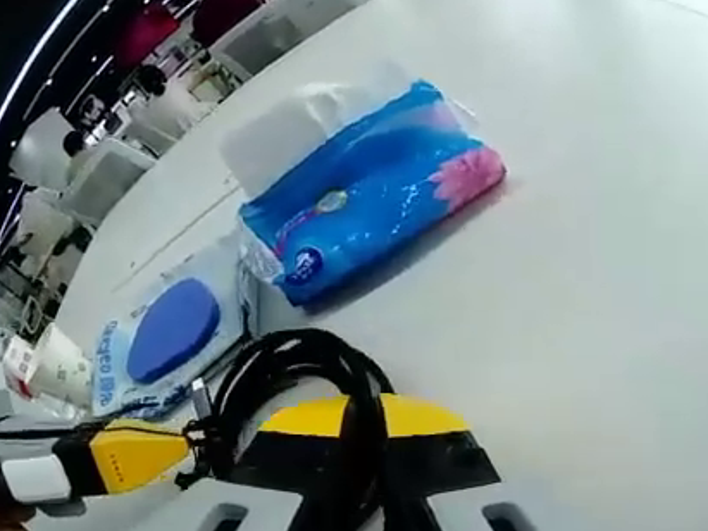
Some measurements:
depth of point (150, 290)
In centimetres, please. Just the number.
31.2
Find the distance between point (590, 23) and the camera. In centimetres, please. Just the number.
22.0
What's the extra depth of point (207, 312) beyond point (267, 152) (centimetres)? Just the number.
5.3
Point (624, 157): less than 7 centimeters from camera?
No
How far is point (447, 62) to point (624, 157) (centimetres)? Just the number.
22.0
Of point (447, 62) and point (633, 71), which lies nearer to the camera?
point (633, 71)
